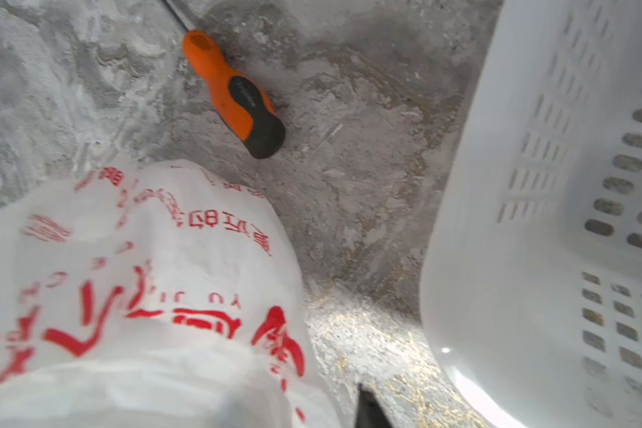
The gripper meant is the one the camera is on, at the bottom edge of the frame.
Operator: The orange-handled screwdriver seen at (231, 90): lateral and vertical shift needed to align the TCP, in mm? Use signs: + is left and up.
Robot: 47, 41
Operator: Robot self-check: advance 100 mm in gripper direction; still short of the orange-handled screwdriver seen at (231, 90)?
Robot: yes
